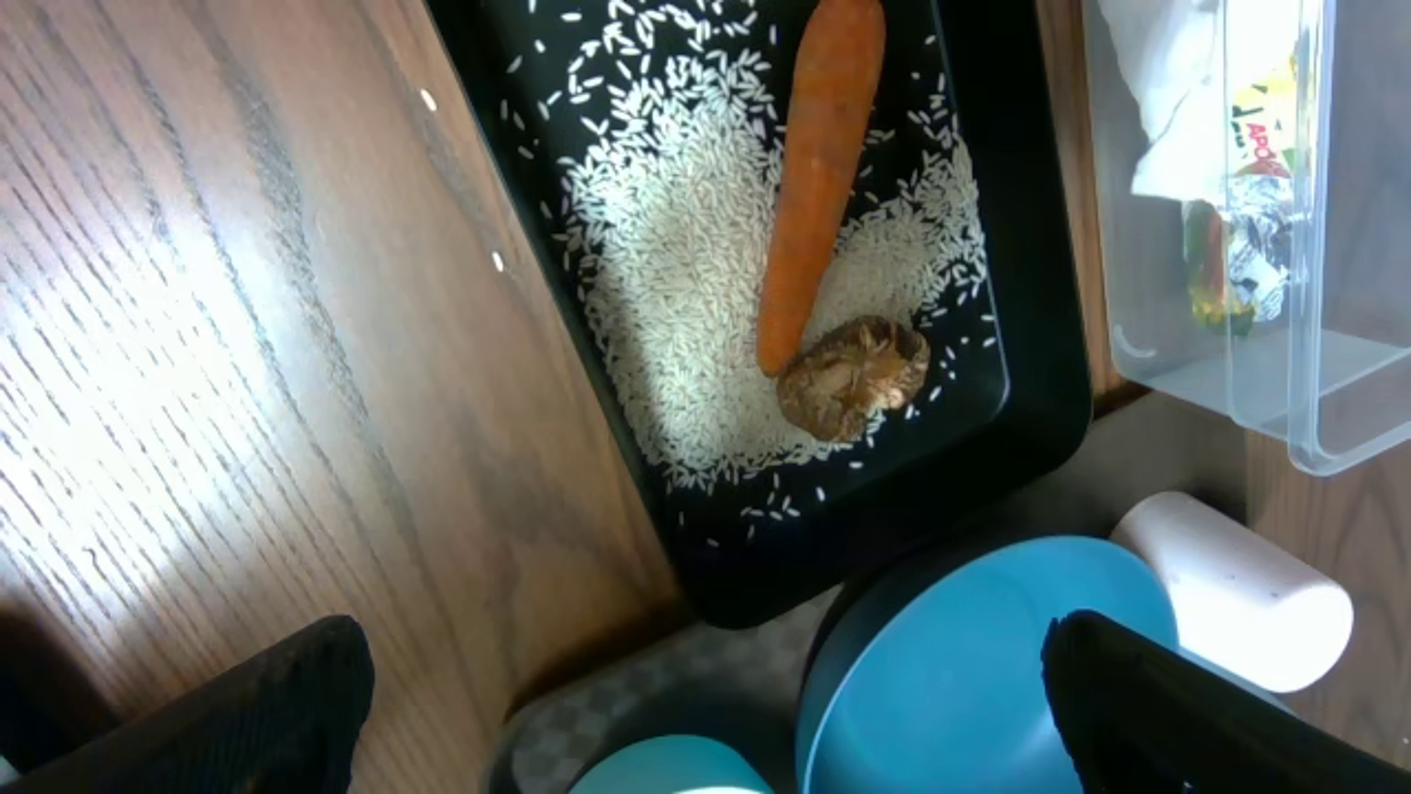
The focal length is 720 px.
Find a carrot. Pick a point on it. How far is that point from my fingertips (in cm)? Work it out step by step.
Where the fingertips would meet: pixel (704, 652), depth: about 9.5 cm
Carrot: pixel (845, 36), depth: about 23.4 cm
Forward = object depth - fingertip depth = 23.4 - 9.5 = 13.9 cm
Right of the fingertips: about 4.5 cm
Down from the fingertips: about -15.3 cm
Total distance = sqrt(forward^2 + right^2 + down^2) = sqrt(13.9^2 + 4.5^2 + (-15.3)^2) = 21.2 cm
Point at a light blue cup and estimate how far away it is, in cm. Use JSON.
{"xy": [649, 759], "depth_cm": 30.2}
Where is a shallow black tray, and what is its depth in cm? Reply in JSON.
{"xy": [957, 455], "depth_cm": 32.6}
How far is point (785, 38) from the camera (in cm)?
25.2
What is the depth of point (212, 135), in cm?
21.2
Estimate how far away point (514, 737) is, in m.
0.303
